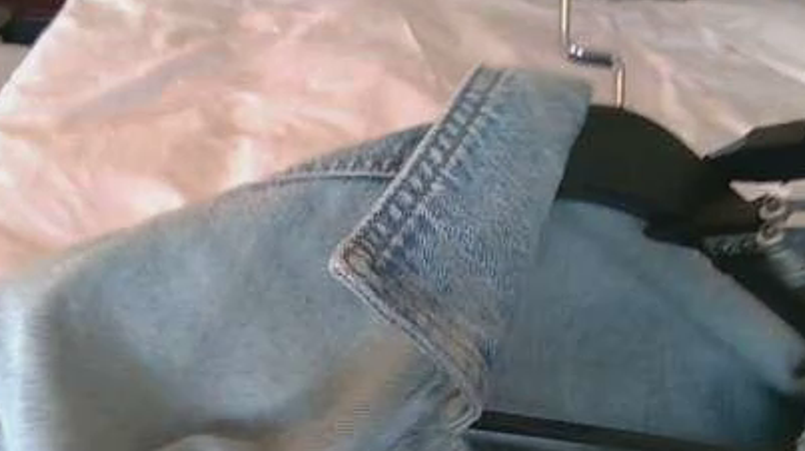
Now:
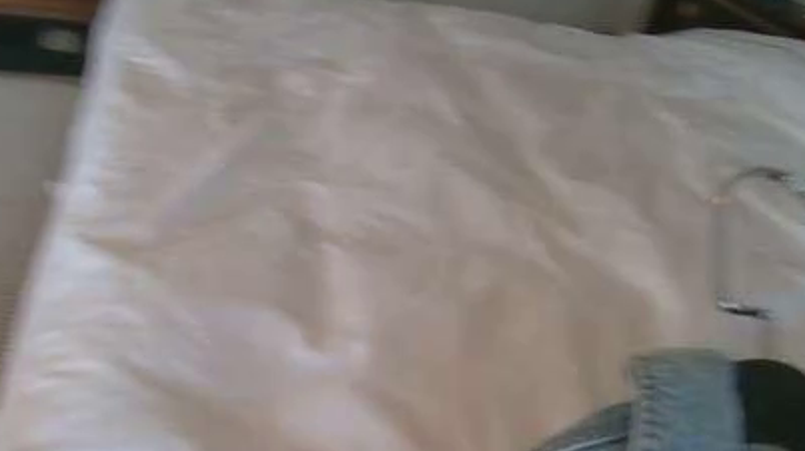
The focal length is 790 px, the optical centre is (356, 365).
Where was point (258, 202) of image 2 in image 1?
[179, 103]
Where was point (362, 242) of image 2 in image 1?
[280, 137]
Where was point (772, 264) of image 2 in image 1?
hidden
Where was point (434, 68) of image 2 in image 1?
[406, 10]
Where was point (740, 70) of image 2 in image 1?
[746, 23]
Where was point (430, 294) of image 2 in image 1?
hidden
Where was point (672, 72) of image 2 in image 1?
[673, 27]
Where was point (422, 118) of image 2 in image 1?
[378, 45]
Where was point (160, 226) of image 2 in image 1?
[66, 116]
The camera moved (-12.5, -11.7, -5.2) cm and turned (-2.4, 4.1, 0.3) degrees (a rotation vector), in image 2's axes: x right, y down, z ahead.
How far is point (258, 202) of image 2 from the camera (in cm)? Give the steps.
Match in image 1: (179, 103)
Lens distortion: small
With the camera's turn undone = (179, 103) rotated by (2.4, -4.1, -0.3) degrees = (114, 61)
Disparity in x = 114 - 258 = -144 px
Pixels from centre = 114 - 356 = -242 px
Depth = (focal length * move right - pixels from centre * move ahead) / disparity = (790 * (-12.5) - (-242) * (-5.2)) / (-144) = (-9875 - 1258.4) / (-144) = -11133.4 / (-144) = 77.3 cm
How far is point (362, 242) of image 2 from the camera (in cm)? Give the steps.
Match in image 1: (280, 137)
Lens distortion: small
With the camera's turn undone = (280, 137) rotated by (2.4, -4.1, -0.3) degrees = (220, 99)
Disparity in y = 99 - 242 = -143 px
Pixels from centre = 99 - 365 = -266 px
Depth = (focal length * move down - pixels from centre * move ahead) / disparity = (790 * (-11.7) - (-266) * (-5.2)) / (-143) = (-9243 - 1383.2) / (-143) = -10626.2 / (-143) = 74.3 cm
